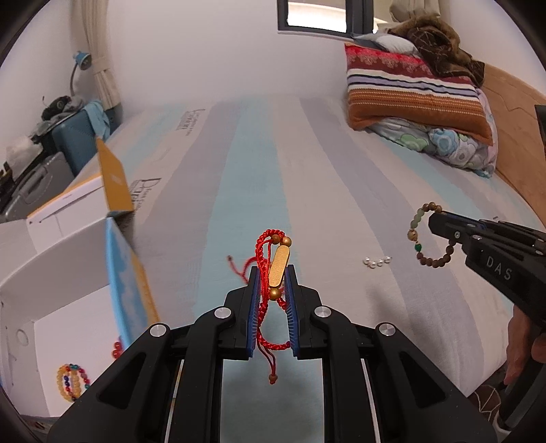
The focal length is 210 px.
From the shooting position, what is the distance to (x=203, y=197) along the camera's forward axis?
44.1 centimetres

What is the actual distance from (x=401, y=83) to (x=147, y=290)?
1032 mm

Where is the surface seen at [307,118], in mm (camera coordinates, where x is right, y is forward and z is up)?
(156, 812, 451)

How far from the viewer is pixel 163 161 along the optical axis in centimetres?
59.3

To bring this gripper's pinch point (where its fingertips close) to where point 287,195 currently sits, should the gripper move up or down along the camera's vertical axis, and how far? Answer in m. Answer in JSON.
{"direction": "up", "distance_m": 0.096}

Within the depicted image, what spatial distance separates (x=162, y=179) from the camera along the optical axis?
51.0 centimetres

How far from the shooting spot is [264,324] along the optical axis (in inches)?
9.70

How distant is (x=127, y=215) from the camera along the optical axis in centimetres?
40.5

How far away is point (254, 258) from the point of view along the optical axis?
31.5cm

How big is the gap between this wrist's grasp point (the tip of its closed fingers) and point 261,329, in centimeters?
14.9

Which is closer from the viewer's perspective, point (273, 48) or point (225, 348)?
point (225, 348)

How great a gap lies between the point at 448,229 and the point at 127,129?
120.9cm

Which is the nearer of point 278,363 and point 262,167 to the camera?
point 278,363

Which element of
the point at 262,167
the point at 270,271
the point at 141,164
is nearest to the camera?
the point at 270,271

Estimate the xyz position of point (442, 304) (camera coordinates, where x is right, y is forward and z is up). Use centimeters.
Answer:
(28.2, 24.1, -13.4)

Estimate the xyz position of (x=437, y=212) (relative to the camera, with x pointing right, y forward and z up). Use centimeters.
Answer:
(14.8, 14.4, 1.0)

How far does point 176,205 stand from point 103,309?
0.27 meters

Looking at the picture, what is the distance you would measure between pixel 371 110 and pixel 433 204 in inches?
29.03

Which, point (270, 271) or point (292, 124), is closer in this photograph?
point (270, 271)

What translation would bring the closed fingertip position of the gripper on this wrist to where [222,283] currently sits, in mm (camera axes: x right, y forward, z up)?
(-70, 156, -51)

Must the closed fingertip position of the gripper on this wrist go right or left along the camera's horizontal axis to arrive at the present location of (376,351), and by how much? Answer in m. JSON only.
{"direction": "right", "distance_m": 0.037}

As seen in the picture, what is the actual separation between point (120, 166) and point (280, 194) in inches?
14.48

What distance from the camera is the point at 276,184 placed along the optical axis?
0.47 meters

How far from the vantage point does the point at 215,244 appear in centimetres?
34.0

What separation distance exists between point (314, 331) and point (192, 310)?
0.24 meters

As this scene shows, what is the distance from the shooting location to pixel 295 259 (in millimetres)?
317

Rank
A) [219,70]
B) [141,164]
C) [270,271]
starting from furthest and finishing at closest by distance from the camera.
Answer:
[219,70] → [141,164] → [270,271]
